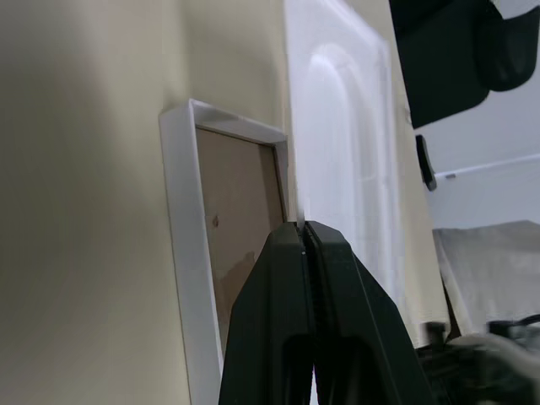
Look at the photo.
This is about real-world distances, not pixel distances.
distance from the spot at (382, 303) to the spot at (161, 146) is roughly 11.1 centimetres
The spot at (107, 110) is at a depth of 12.5 centimetres.
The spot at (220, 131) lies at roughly 17.5 centimetres from the camera.
